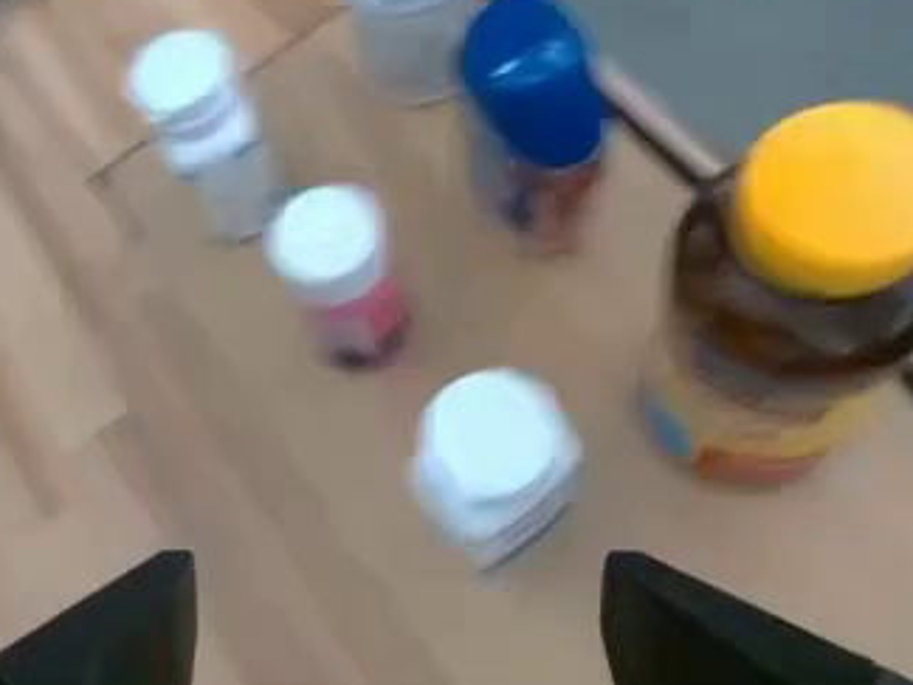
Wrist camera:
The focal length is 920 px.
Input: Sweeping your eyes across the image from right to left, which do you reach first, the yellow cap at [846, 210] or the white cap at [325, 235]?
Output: The yellow cap
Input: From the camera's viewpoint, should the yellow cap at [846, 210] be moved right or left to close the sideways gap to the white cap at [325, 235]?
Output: Left
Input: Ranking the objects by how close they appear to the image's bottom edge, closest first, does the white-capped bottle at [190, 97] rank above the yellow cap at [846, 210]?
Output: No
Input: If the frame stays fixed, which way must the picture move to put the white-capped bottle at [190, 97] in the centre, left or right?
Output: Right
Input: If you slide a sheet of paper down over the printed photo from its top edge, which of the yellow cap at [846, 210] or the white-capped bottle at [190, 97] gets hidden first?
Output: The white-capped bottle
